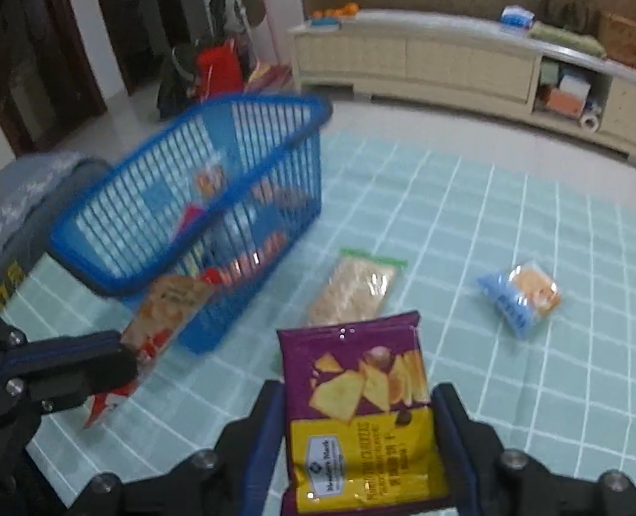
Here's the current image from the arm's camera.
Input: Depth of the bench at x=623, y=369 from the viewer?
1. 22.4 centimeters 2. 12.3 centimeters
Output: 1
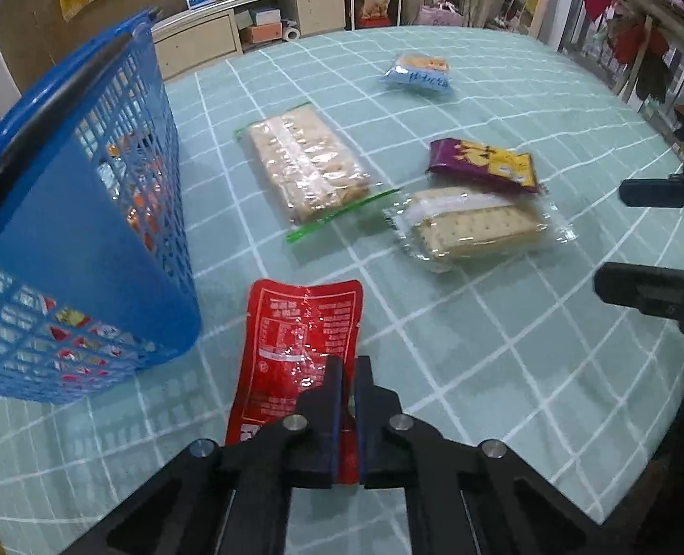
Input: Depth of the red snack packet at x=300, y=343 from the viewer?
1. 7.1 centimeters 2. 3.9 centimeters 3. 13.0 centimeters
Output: 3
